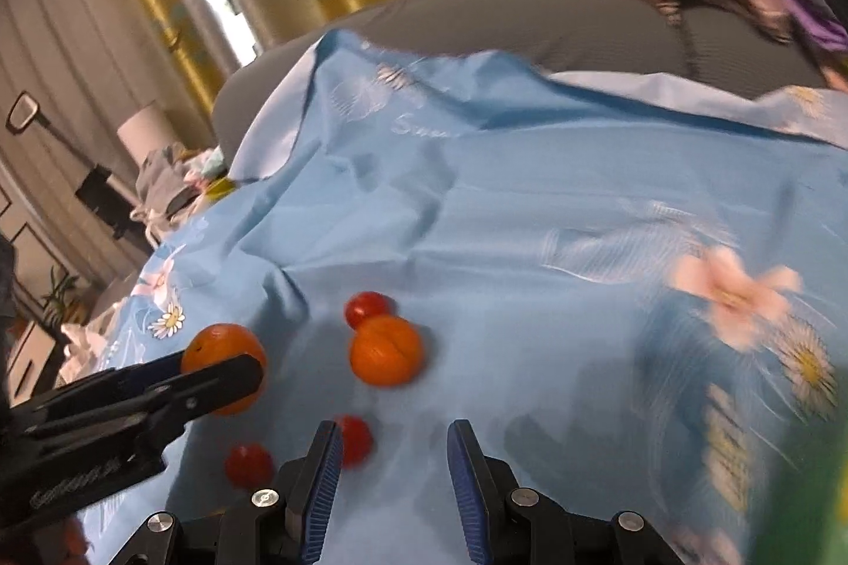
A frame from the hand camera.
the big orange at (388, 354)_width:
1.6 inches
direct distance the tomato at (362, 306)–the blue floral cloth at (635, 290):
6.6 inches
